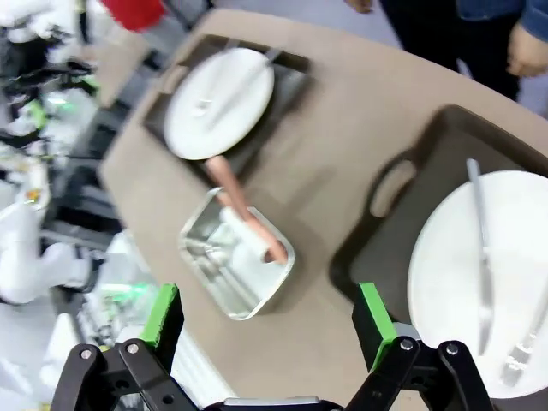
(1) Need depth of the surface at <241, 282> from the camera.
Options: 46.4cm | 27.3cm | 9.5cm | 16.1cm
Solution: 46.4cm
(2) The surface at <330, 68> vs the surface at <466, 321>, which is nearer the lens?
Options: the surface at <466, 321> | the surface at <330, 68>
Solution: the surface at <466, 321>
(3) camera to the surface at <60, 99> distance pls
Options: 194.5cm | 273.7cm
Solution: 194.5cm
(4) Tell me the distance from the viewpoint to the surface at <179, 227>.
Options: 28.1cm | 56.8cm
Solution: 56.8cm
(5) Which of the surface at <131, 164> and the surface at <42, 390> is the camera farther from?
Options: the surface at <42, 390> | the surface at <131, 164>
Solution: the surface at <42, 390>
